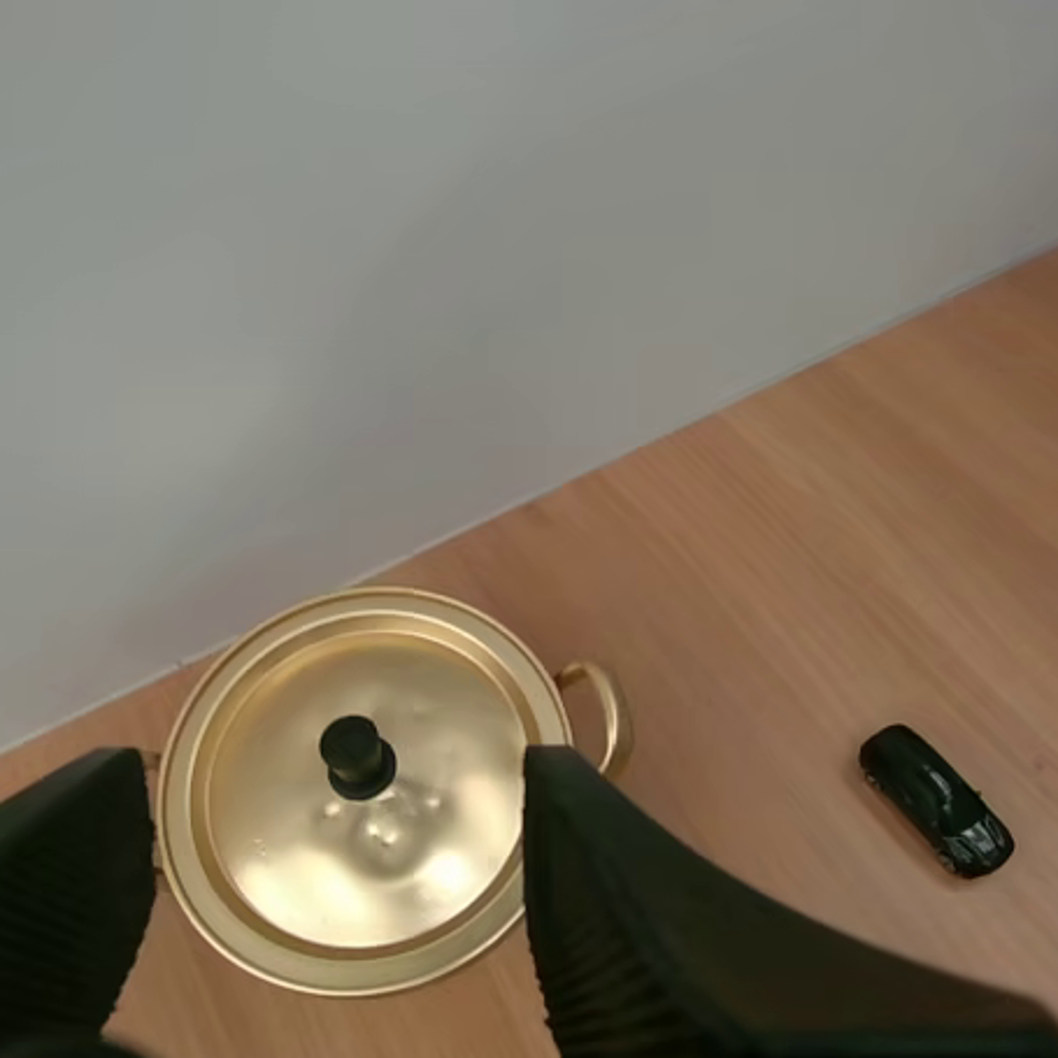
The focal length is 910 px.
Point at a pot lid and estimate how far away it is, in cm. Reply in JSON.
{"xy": [426, 815], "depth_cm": 34.7}
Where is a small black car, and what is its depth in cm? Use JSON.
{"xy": [938, 801], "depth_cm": 37.5}
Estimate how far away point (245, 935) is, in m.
0.333
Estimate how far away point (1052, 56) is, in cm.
44.2
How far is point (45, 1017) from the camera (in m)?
0.091
